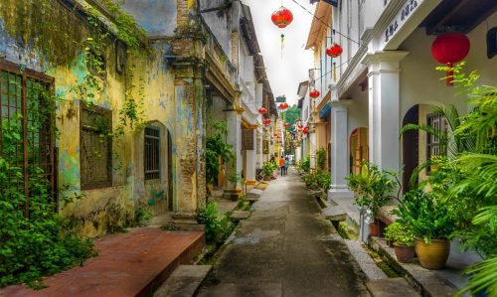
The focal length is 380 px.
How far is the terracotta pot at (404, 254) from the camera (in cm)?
548.0
